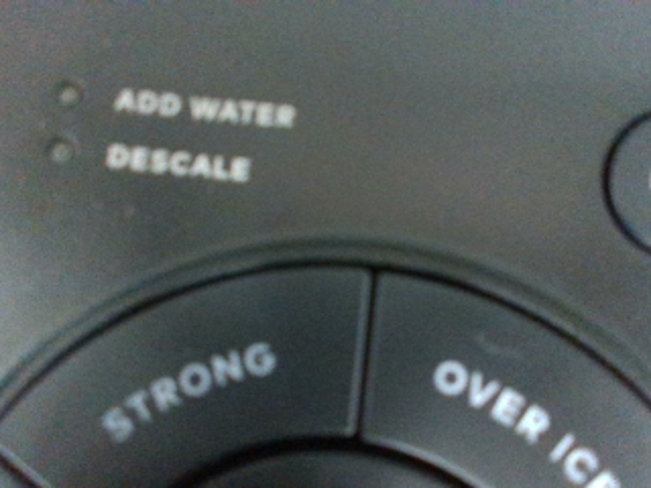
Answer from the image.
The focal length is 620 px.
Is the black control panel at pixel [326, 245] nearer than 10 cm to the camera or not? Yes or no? Yes.
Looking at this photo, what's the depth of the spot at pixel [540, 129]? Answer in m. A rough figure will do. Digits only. 0.05
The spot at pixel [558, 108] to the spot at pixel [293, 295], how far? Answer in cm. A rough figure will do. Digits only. 3
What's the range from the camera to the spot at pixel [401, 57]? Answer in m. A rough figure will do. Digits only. 0.05
